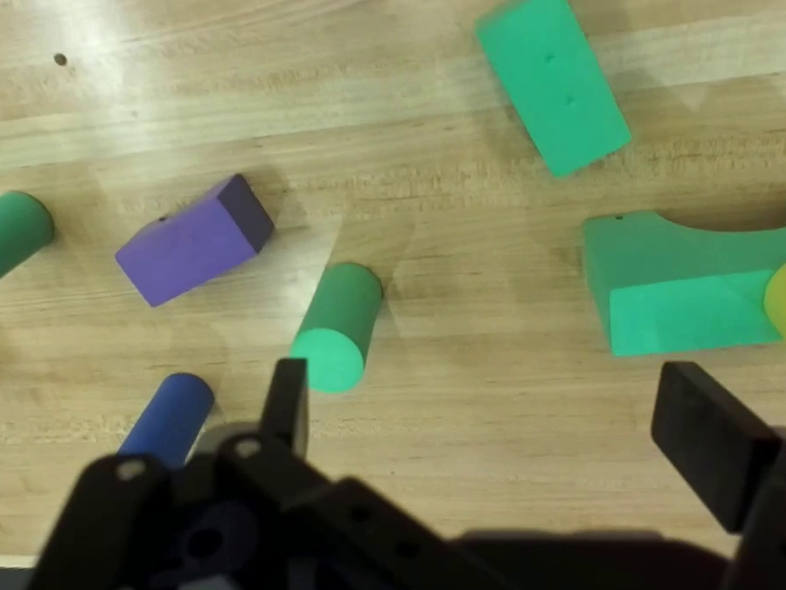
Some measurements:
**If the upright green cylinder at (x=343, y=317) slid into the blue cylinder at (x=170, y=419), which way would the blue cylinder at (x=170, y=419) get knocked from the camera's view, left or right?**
left

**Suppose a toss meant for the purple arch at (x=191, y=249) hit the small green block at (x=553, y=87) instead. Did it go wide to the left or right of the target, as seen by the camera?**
right

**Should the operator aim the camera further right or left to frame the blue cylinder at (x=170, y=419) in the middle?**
left

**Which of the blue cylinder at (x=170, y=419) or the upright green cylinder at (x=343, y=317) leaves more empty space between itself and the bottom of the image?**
the upright green cylinder

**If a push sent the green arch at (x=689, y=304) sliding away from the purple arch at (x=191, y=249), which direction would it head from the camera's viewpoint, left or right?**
right

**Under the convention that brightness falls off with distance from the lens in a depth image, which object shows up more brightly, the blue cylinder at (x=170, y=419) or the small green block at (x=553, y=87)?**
the small green block

